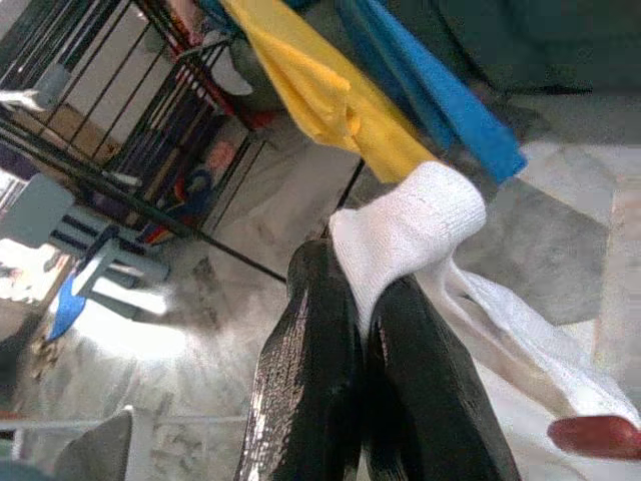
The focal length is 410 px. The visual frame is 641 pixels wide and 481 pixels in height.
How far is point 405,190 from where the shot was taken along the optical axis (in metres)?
0.09

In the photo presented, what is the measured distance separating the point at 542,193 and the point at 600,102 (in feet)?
0.78

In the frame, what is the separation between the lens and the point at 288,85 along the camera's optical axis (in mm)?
496

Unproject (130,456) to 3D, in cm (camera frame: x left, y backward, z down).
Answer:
(33.6, -71.0, 38.3)

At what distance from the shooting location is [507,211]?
0.88m

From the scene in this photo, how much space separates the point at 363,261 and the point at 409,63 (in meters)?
0.62

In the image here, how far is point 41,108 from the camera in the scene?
44.6 cm

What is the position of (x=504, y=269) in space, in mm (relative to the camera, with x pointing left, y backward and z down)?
(-372, -825, 63)

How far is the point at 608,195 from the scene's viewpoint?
0.77 meters

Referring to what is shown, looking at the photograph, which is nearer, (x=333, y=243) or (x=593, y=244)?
(x=333, y=243)

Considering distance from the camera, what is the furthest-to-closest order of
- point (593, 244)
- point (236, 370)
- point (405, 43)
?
point (236, 370), point (593, 244), point (405, 43)

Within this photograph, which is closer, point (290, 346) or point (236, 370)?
point (290, 346)

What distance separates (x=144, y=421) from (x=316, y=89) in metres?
0.68

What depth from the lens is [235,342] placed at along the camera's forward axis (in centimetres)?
121.7

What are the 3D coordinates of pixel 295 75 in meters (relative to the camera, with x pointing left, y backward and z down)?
(0.030, -0.473, -0.190)

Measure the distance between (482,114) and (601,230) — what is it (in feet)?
1.07

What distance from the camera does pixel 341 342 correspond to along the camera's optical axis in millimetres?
61

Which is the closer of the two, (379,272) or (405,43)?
(379,272)

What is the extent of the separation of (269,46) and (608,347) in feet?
2.27

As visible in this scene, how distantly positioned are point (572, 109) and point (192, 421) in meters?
1.11

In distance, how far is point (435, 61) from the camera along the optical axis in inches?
24.35

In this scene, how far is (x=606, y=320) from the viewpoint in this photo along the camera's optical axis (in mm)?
682

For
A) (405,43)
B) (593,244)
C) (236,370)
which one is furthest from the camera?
(236,370)
